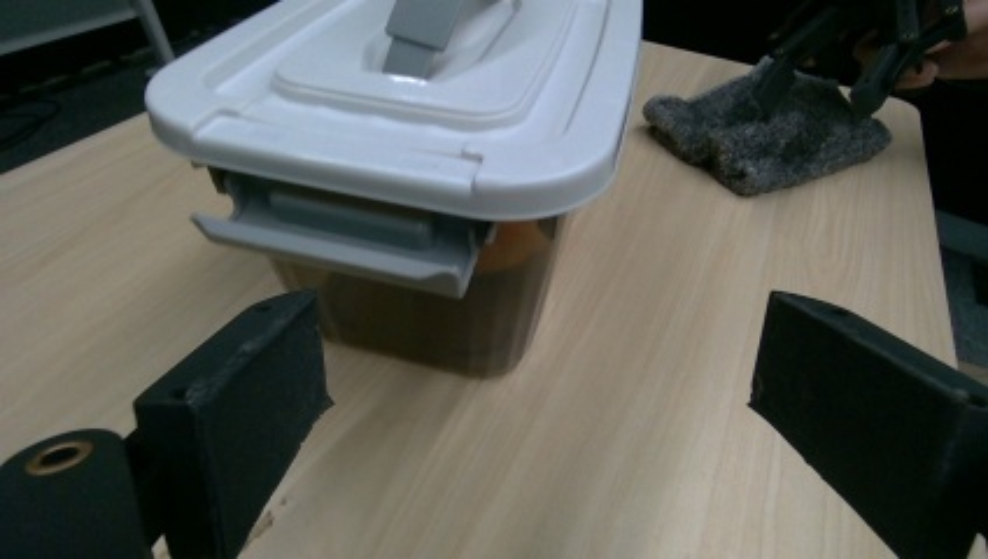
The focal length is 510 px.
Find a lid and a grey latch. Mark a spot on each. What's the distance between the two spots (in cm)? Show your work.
Lid: at (481, 138), depth ≈ 17.1 cm
Grey latch: at (420, 29), depth ≈ 18.9 cm
Offset across the image ≈ 5.2 cm
Depth offset = 18.9 - 17.1 = 1.8 cm
Straight-line distance = sqrt(offset across the image^2 + depth offset^2) = sqrt(5.2^2 + 1.8^2) = 5.5 cm
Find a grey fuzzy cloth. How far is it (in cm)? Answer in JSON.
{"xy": [763, 154], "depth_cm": 38.6}
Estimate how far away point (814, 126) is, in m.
0.39
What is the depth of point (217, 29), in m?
2.29
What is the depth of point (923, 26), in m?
0.31
